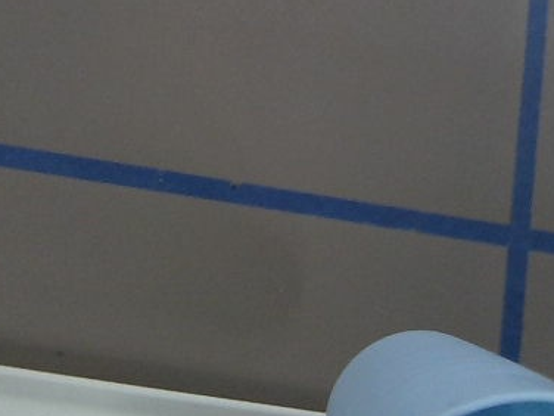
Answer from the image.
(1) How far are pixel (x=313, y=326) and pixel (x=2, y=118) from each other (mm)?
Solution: They're about 163 millimetres apart.
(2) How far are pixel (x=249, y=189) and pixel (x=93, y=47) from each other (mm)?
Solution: They're about 96 millimetres apart.
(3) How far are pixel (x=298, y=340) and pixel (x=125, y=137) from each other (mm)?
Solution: They're about 116 millimetres apart.
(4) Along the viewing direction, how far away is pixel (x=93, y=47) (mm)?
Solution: Depth: 308 millimetres.
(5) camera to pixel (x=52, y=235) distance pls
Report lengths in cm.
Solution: Depth: 29.5 centimetres.
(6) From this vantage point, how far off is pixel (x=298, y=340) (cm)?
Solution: I'd say 29.9 centimetres.
